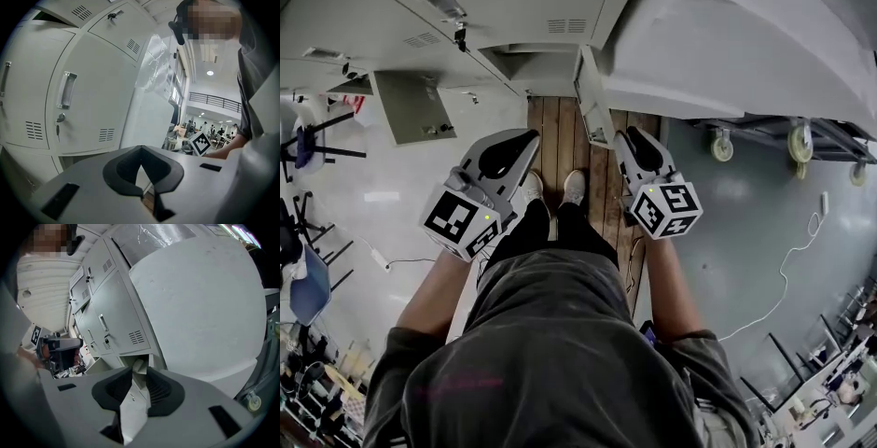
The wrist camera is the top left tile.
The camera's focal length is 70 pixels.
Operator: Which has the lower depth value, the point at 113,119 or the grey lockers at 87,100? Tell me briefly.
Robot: Going with the grey lockers at 87,100.
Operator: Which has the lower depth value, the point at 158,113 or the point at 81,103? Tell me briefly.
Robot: Going with the point at 81,103.
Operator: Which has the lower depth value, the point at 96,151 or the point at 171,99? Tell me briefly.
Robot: Going with the point at 96,151.
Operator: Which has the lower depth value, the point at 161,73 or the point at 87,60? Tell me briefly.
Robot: Going with the point at 87,60.
